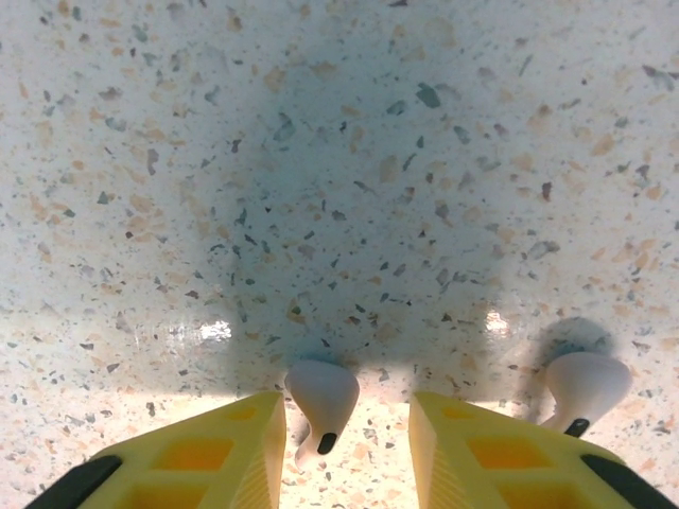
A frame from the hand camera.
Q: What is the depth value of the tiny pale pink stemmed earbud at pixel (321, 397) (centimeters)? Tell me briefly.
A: 9.1 centimetres from the camera.
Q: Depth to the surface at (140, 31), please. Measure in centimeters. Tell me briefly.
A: About 7.3 centimetres.
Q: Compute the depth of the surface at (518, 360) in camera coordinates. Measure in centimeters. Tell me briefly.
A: 9.3 centimetres or so.
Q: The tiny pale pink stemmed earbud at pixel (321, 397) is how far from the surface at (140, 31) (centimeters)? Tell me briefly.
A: About 8.0 centimetres.
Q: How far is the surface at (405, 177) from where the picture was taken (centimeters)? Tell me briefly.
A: Close to 8.0 centimetres.
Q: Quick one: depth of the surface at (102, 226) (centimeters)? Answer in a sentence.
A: I'd estimate 8.7 centimetres.
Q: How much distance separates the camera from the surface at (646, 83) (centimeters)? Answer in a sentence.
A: I'd say 7.2 centimetres.
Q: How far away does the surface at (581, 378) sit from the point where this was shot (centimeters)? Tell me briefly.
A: 8.4 centimetres or so.
